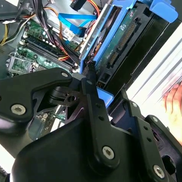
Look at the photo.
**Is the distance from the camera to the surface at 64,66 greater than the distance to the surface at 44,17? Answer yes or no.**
yes

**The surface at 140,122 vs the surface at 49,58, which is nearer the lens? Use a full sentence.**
For the surface at 140,122 versus the surface at 49,58, closer to the camera is the surface at 140,122.

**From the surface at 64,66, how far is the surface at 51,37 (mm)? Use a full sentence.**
From the surface at 64,66 to the surface at 51,37 it is 99 millimetres.

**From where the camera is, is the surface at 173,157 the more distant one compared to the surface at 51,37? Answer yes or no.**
no

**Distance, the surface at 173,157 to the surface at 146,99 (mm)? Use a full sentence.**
From the surface at 173,157 to the surface at 146,99 it is 403 millimetres.

